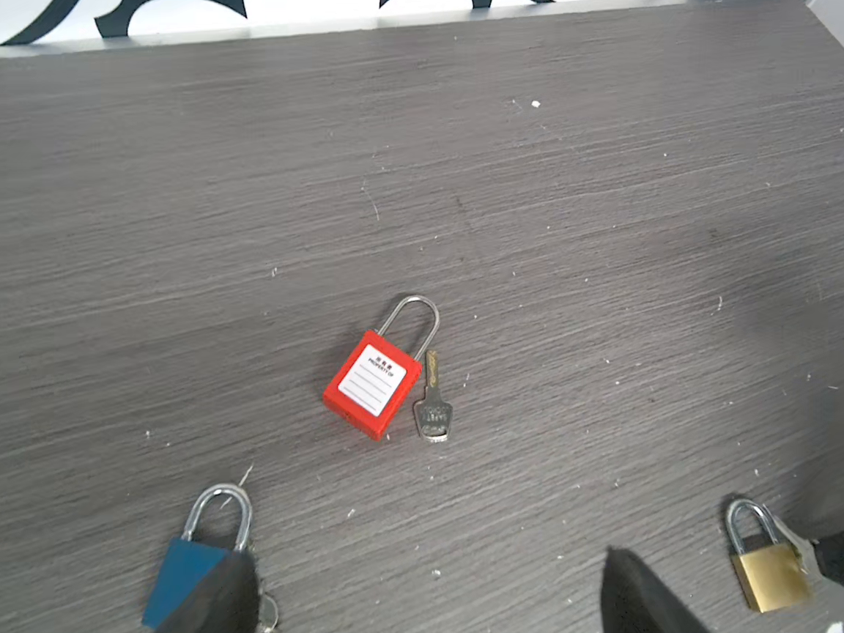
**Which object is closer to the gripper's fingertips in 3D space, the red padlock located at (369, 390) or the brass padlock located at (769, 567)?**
the red padlock

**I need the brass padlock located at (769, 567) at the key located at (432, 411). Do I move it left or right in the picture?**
left

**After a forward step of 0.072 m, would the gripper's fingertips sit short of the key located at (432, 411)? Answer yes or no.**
yes

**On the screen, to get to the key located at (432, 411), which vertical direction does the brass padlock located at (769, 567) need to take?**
up

